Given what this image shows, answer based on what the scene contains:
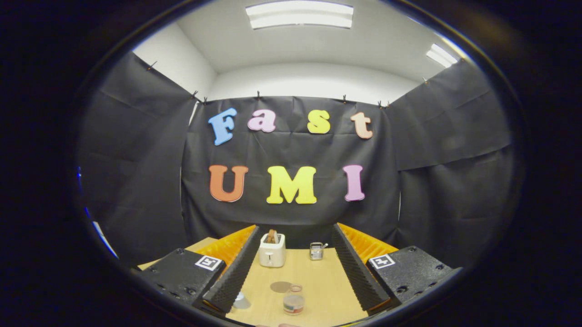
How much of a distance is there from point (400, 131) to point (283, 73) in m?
1.70

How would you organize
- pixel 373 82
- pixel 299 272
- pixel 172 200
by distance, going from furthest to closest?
pixel 373 82, pixel 172 200, pixel 299 272

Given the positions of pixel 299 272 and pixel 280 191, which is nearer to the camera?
pixel 299 272

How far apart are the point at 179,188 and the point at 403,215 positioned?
6.022ft

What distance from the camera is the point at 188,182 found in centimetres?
96.3

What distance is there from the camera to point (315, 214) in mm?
973

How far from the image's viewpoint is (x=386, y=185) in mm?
1043

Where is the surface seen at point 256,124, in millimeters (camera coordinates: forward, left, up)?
(1145, 319, 421)

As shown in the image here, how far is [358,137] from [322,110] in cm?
41.2

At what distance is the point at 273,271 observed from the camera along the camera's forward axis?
0.53 meters

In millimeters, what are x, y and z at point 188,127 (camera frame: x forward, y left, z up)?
(1067, 991, 441)

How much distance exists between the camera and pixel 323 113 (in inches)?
47.02

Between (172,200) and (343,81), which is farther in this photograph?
(343,81)

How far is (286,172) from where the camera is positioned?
3.443 feet

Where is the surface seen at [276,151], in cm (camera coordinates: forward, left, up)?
(108.9, 14.3, 14.8)

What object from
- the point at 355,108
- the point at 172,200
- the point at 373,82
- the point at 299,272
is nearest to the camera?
the point at 299,272

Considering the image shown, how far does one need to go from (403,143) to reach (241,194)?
1.37m

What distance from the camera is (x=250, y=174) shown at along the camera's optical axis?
3.408 feet

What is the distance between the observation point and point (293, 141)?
1113mm

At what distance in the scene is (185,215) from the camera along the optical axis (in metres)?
0.92

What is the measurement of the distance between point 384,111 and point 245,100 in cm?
137.4

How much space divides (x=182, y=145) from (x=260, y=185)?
0.82m
